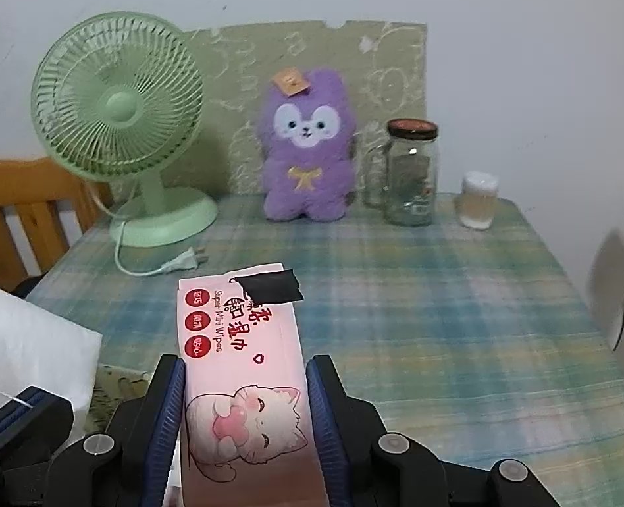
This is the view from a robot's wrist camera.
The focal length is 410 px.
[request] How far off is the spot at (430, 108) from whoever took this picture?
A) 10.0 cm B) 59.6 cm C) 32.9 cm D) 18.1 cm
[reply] B) 59.6 cm
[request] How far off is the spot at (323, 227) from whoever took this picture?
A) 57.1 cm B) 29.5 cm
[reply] A) 57.1 cm
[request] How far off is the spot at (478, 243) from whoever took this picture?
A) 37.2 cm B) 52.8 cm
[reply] B) 52.8 cm
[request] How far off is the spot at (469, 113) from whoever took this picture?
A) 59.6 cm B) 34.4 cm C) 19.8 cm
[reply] A) 59.6 cm
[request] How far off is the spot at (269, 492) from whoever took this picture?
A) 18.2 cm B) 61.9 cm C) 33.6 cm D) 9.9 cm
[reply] D) 9.9 cm
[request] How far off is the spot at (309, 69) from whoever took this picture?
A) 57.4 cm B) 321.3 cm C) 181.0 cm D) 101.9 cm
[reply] A) 57.4 cm
